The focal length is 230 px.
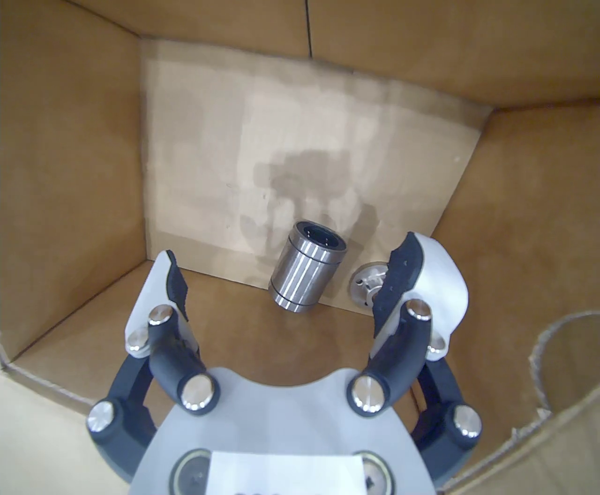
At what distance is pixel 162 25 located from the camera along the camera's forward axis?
143mm

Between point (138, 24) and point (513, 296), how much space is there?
298 millimetres

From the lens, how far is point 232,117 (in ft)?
0.612

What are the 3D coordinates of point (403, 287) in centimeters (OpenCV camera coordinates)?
(4.2, 1.9, 8.3)

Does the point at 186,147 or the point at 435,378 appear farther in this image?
the point at 186,147

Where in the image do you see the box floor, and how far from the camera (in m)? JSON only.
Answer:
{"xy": [243, 154], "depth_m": 0.198}

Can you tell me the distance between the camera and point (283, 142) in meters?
0.190

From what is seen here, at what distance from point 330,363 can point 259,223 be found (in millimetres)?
142

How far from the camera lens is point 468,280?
14.9cm

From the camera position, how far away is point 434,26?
0.278ft

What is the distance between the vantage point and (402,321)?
0.072 metres

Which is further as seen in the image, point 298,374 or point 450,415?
point 298,374

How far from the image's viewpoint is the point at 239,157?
199 millimetres

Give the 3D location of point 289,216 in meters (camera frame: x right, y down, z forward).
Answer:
(-0.002, -0.021, 0.216)

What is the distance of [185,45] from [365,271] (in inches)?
9.86

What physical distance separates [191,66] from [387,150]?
17.3cm

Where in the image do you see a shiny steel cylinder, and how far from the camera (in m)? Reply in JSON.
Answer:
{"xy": [306, 268], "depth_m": 0.170}

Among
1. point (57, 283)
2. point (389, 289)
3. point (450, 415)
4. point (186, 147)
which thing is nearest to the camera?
point (450, 415)

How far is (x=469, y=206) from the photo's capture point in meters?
0.166
